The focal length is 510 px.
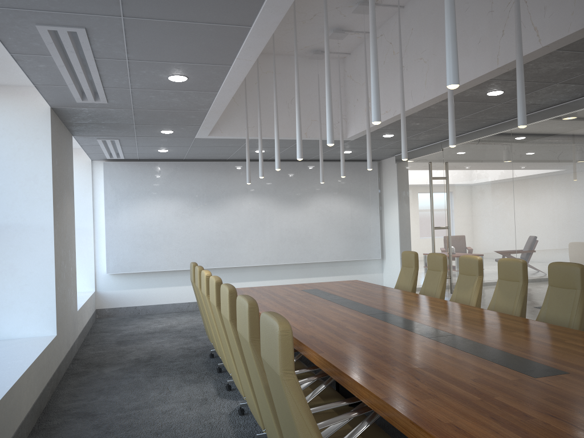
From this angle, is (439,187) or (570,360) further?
(439,187)

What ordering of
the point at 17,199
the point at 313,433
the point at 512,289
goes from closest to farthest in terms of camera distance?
the point at 313,433 < the point at 512,289 < the point at 17,199

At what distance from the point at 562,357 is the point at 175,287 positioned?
9.38 metres

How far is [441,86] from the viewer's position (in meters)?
6.47

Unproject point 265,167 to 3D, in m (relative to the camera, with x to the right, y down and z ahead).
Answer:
(-0.64, -1.22, 12.12)

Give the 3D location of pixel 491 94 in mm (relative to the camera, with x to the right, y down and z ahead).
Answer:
(2571, -1603, 6505)

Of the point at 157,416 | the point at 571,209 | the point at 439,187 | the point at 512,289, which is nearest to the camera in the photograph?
the point at 157,416

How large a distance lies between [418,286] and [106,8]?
30.4 feet

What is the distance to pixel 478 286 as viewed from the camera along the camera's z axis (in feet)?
21.2

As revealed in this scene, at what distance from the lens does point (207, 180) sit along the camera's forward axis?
1173 cm

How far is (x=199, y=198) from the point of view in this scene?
11.7 m

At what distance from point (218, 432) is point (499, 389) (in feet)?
9.05

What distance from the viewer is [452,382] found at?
3.04m

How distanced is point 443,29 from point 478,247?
172 inches

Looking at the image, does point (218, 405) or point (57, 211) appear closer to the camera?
point (218, 405)

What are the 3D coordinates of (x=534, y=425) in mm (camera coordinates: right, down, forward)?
(1136, 967, 2373)

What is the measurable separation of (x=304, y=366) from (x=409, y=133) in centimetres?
552

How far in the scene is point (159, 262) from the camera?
1139 centimetres

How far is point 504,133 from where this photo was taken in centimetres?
852

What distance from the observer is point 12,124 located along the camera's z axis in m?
6.31

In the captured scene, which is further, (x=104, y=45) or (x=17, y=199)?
(x=17, y=199)

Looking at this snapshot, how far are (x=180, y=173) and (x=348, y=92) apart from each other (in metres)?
4.42

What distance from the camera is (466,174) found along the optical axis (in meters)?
9.55
